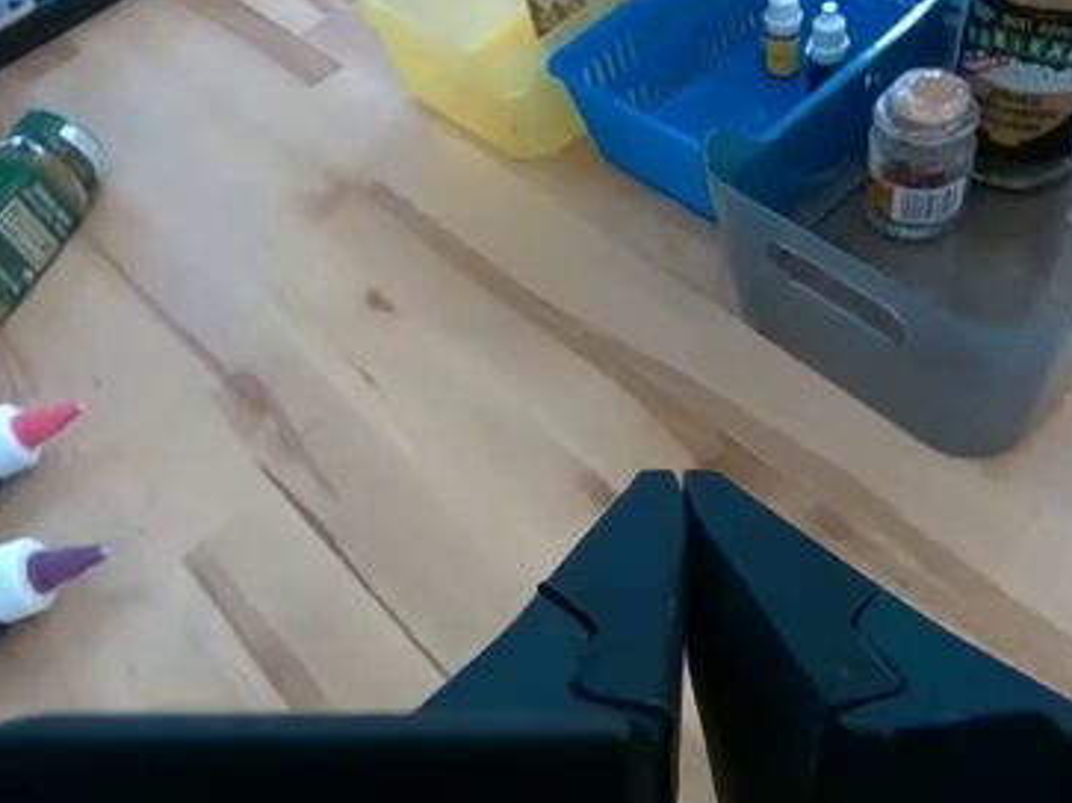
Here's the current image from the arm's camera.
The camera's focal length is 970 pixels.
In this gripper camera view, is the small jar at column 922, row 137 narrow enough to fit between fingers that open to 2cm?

no

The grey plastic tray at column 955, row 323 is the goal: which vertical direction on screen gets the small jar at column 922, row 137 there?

down

